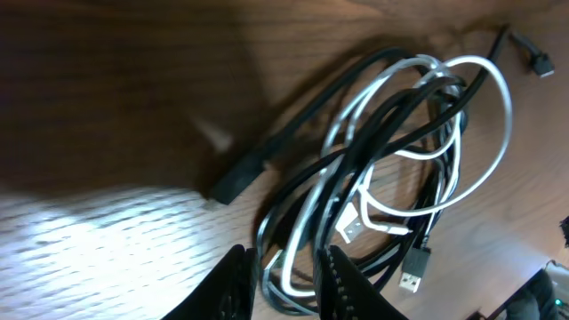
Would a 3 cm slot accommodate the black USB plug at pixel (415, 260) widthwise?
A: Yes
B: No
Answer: A
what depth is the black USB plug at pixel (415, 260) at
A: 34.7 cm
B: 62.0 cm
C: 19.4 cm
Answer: C
